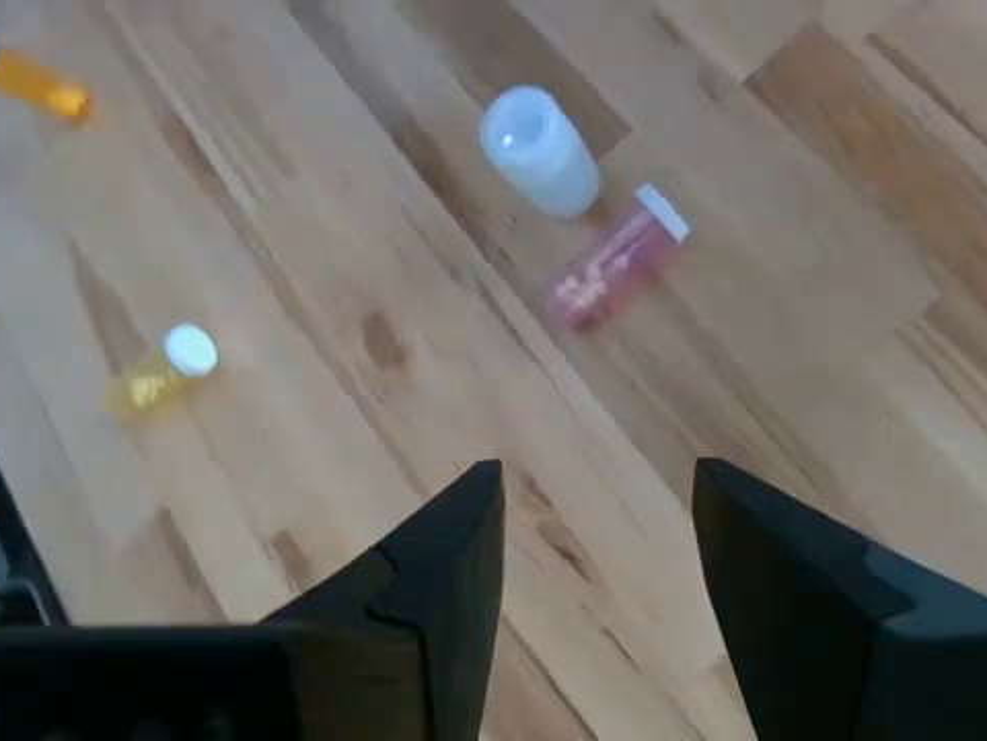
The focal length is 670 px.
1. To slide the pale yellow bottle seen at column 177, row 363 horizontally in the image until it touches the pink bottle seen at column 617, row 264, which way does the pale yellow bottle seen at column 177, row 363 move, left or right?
Right.
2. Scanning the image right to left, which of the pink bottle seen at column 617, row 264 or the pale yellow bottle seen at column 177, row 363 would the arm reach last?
The pale yellow bottle.
